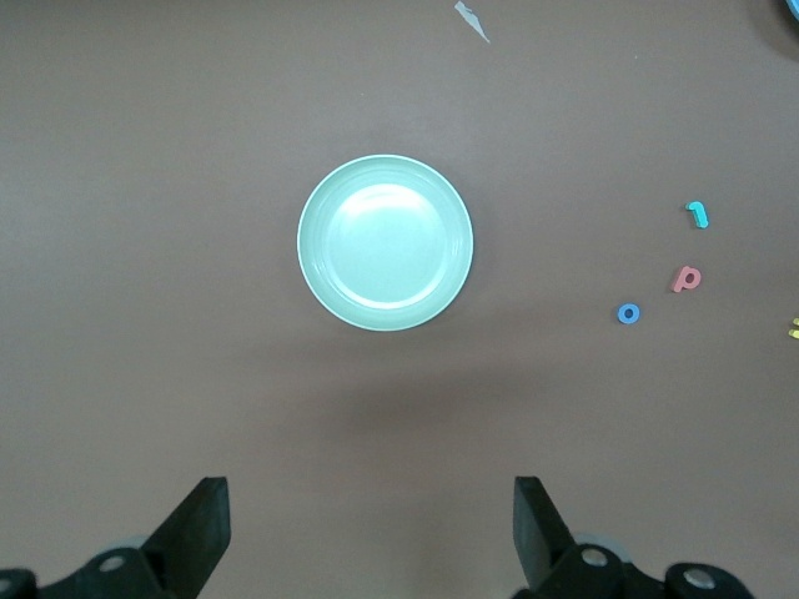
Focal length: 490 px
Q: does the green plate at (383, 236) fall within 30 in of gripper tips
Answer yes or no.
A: yes
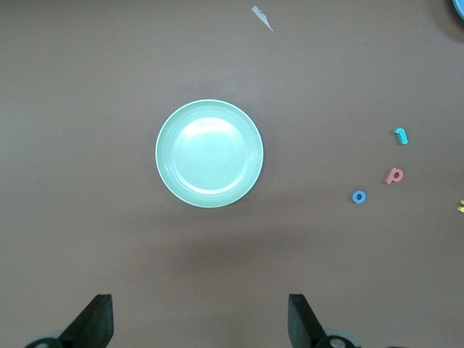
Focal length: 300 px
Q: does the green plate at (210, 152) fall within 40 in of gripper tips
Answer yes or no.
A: yes
